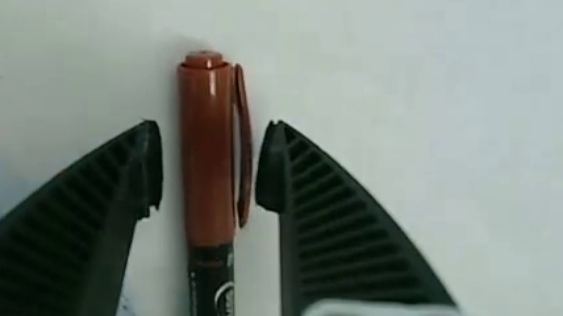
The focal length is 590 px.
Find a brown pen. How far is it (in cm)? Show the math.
Pixel: (212, 87)
Opposite edges: (185, 221), (246, 219)
Span in the image = √((246 − 185)² + (221 − 219)²) = 61 px
Physical span ≈ 1.5 cm
Depth = focal length × physical span ÷ span in the image = 590 × 1.5 ÷ 61 = 14.5 cm
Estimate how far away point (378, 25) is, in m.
0.138
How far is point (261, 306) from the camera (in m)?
0.153
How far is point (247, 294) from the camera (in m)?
0.152
